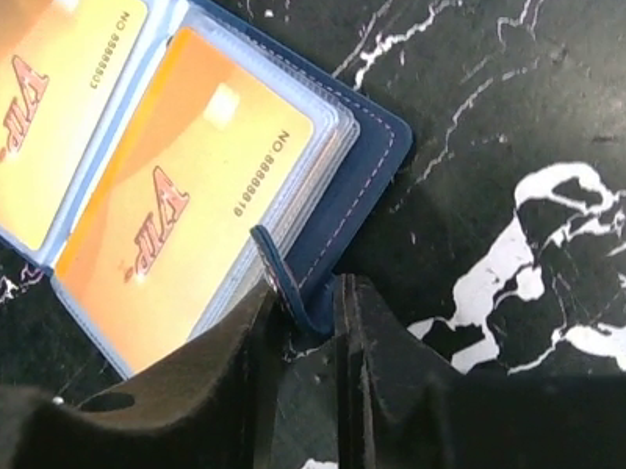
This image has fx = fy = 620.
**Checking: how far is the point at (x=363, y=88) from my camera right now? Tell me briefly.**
Around 0.161 m.

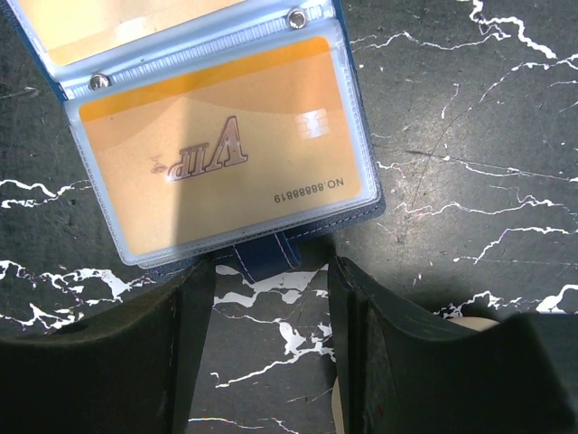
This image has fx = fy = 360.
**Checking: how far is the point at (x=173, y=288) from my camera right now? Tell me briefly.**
Around 0.099 m.

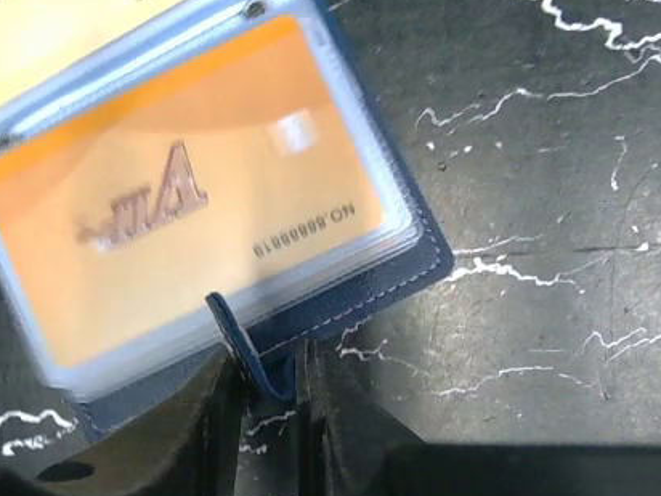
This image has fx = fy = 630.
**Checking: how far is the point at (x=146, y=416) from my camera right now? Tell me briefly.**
Around 0.092 m.

